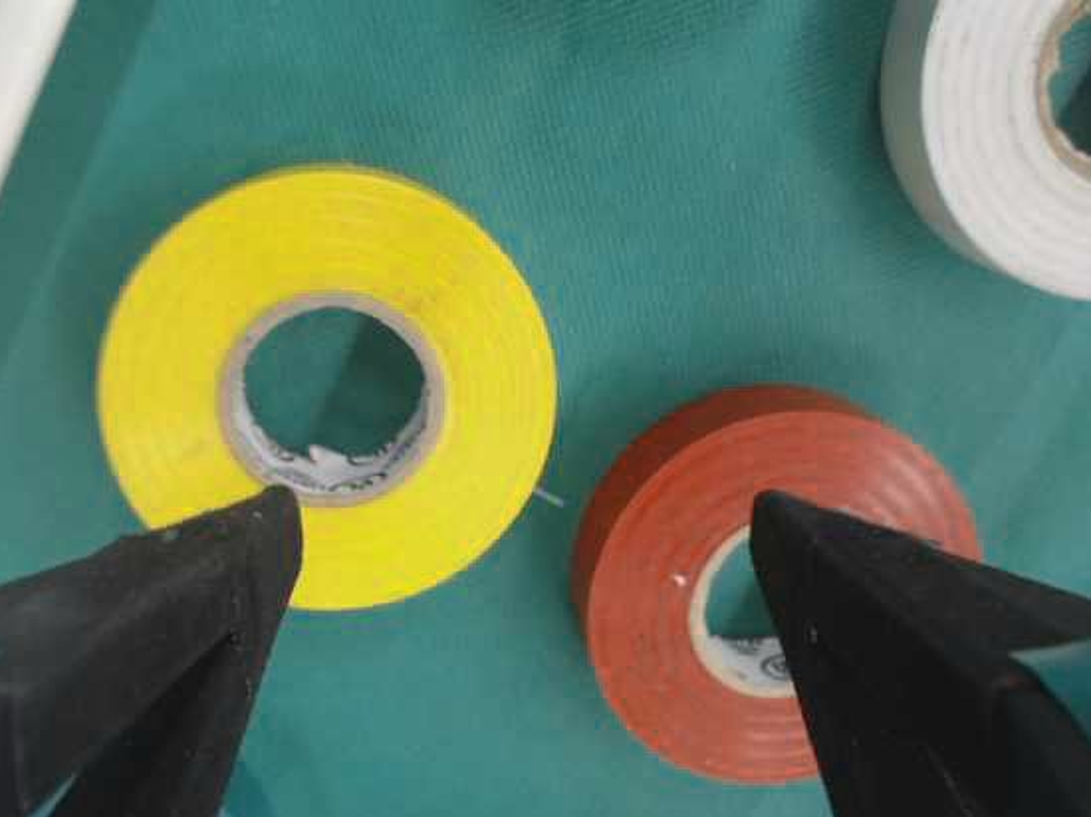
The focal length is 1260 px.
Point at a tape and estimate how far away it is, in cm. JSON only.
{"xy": [290, 242], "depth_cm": 20.2}
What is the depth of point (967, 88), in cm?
20.9
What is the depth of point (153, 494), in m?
0.210
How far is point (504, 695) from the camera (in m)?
0.252
